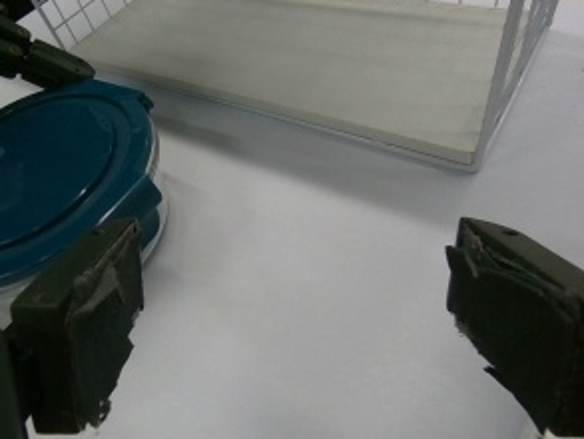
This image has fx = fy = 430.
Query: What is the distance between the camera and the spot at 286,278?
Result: Around 23.4 centimetres.
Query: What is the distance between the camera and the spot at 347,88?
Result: Around 30.1 centimetres.
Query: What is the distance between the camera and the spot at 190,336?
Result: Around 22.2 centimetres.
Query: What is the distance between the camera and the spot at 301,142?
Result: Around 29.7 centimetres.
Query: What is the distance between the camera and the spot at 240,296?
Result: Around 23.1 centimetres.
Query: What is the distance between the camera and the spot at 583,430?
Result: Around 7.4 centimetres.
